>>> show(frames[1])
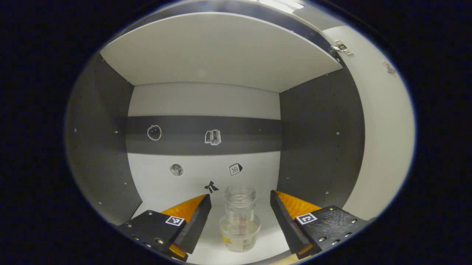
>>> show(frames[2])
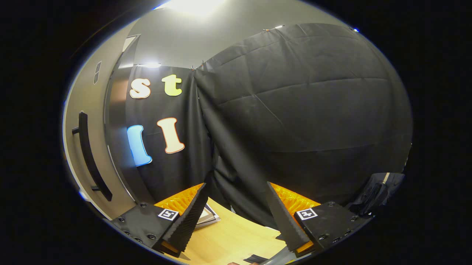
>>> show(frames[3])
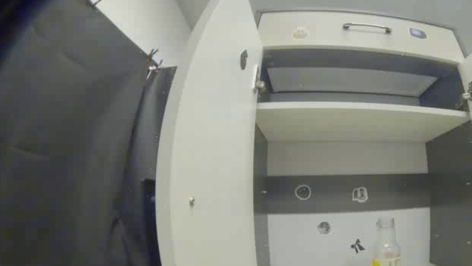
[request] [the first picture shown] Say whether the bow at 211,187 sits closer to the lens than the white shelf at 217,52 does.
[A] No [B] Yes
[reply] A
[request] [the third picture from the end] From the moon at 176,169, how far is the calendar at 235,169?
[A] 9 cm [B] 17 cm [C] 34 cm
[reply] B
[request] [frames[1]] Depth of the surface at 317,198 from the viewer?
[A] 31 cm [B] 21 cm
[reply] B
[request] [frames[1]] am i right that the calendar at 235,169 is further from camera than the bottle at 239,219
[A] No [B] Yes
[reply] B
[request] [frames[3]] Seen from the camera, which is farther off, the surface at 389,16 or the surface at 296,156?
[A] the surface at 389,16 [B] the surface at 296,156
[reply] B
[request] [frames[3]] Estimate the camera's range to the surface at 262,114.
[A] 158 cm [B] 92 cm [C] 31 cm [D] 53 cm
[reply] D
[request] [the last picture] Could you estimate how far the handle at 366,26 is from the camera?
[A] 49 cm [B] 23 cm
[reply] A
